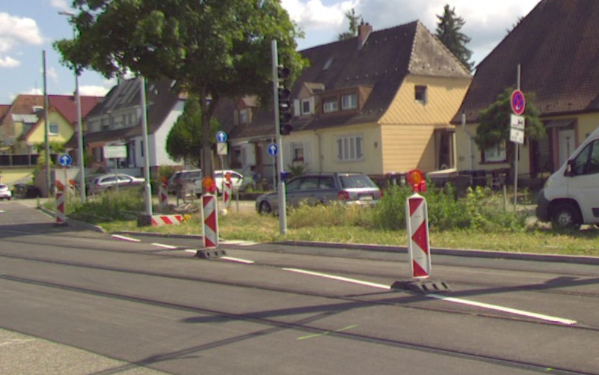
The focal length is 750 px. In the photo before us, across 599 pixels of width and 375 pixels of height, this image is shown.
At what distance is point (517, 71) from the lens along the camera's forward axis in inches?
1354

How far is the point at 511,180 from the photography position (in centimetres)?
3279

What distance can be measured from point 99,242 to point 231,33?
874 cm

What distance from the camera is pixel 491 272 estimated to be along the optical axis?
37.5ft

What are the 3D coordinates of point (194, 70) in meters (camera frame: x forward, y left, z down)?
(26.39, 3.51, -3.89)

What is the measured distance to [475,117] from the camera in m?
34.5

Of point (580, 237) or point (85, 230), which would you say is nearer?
point (580, 237)

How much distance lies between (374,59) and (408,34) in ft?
8.67

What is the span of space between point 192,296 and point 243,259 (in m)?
4.41

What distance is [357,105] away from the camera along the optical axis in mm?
46608

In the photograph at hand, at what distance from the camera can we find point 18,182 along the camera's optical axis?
85.0m

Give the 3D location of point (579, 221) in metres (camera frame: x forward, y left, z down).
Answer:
(14.58, -5.69, 0.69)

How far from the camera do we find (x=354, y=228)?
18225mm

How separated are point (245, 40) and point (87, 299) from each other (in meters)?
17.4

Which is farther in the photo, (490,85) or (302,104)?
(302,104)

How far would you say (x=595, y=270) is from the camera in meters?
10.7

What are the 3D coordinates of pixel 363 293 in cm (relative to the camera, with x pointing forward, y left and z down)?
(1012, -89, 139)

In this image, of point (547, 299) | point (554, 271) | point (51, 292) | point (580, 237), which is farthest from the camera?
point (580, 237)

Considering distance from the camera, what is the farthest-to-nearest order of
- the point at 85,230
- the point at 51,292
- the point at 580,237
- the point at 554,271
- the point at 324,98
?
the point at 324,98 → the point at 85,230 → the point at 580,237 → the point at 51,292 → the point at 554,271

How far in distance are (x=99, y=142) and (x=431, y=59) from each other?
41.0 metres

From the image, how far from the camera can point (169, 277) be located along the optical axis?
43.2 ft

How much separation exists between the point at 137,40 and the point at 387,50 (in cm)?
2095

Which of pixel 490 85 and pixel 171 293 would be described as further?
pixel 490 85
